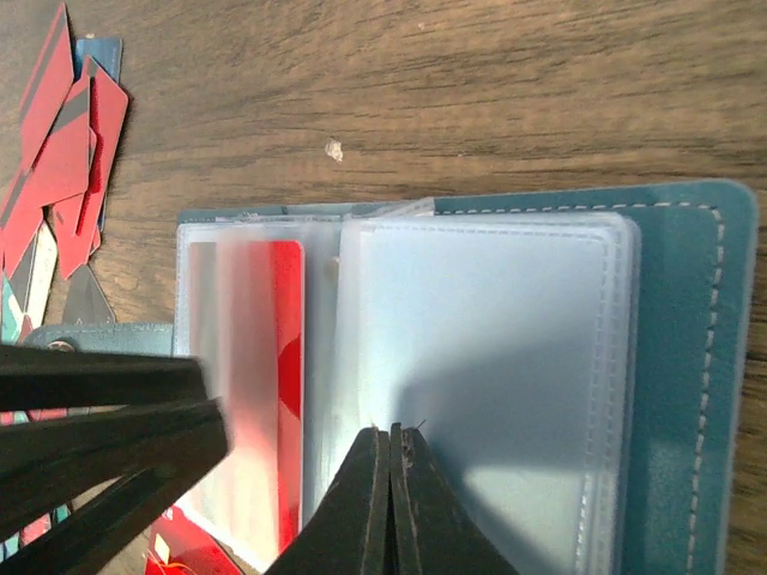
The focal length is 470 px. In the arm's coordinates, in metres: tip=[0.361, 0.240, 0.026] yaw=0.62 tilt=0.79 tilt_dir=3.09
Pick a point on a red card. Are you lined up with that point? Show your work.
Red card: pixel (52, 78)
Where the gripper would land if lowered straight down: (402, 450)
Gap right in the picture ≈ -0.234 m
Gap up in the picture ≈ 0.151 m
Picture right, in the arm's axes = (cos(yaw), sin(yaw)) = (cos(0.62), sin(0.62)) = (0.814, 0.581)
Picture up, in the arm's axes = (-sin(yaw), cos(yaw)) = (-0.581, 0.814)
Move = gap right × picture right + gap up × picture up = -0.234 × (0.814, 0.581) + 0.151 × (-0.581, 0.814) = (-0.278, -0.013) m
Goal = tip + move = (0.361, 0.240) + (-0.278, -0.013) = (0.083, 0.227) m
Distance to move = √((-0.278)² + (-0.013)²) = 0.278 m
Lined up (within 0.02 m)? 0.278 ≥ 0.02, so no
